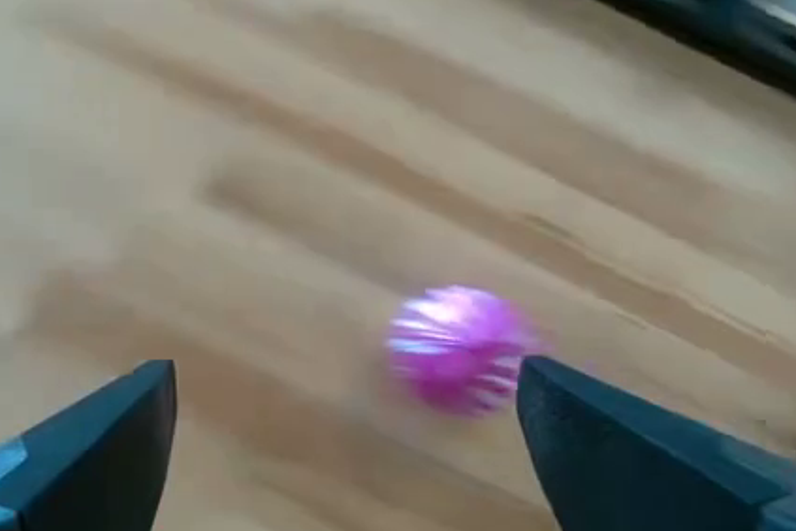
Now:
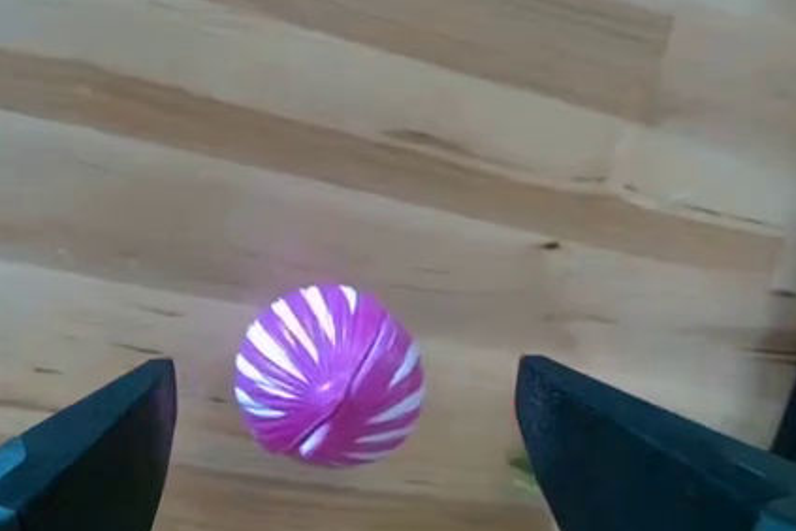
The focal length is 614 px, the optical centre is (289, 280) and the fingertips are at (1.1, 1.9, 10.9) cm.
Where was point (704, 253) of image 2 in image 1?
[750, 358]
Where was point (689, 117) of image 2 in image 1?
[736, 255]
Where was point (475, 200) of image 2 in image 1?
[578, 273]
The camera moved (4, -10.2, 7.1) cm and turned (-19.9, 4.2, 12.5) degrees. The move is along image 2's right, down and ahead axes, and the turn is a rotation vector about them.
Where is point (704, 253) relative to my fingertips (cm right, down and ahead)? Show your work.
Same point in image 1: (750, 358)
Lens distortion: small
Without the rotation = (750, 358) rotated by (19.9, -4.2, -12.5) degrees = (684, 47)
Disparity in y = 47 - 253 = -206 px
Pixels from centre = 47 - 280 = -233 px
Depth = (focal length * move down - pixels from centre * move ahead) / disparity = (614 * (-10.2) - (-233) * 7.1) / (-206) = (-6262.8 - (-1654.3)) / (-206) = -4608.5 / (-206) = 22.4 cm
Right of the camera: about 15.3 cm
Down from the camera: about -1.0 cm
From the fingertips = (right, down, depth) - fingertips = (15.3, -1.0, 22.4) - (1.1, 1.9, 10.9) = (14.2, -2.9, 11.5) cm
Between the fingers? no
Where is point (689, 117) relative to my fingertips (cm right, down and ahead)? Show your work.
Same point in image 1: (736, 255)
Lens distortion: small
Without the rotation = (736, 255) rotated by (19.9, -4.2, -12.5) degrees = (672, -63)
Disparity in y = -63 - 117 = -180 px
Pixels from centre = -63 - 280 = -343 px
Depth = (focal length * move down - pixels from centre * move ahead) / disparity = (614 * (-10.2) - (-343) * 7.1) / (-180) = (-6262.8 - (-2435.3)) / (-180) = -3827.5 / (-180) = 21.3 cm
Right of the camera: about 14.1 cm
Down from the camera: about -5.7 cm
From the fingertips = (right, down, depth) - fingertips = (14.1, -5.7, 21.3) - (1.1, 1.9, 10.9) = (13.0, -7.6, 10.4) cm
Between the fingers? no
